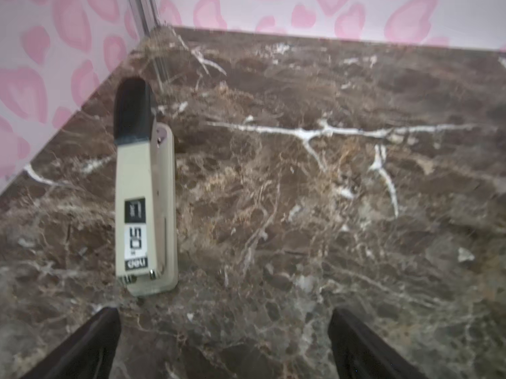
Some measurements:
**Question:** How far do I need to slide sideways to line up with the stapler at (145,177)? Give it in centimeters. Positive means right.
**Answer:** -5.0

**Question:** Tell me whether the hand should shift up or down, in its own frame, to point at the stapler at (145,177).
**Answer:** up

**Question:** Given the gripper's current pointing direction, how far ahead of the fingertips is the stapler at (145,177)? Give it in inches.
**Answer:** 2.8

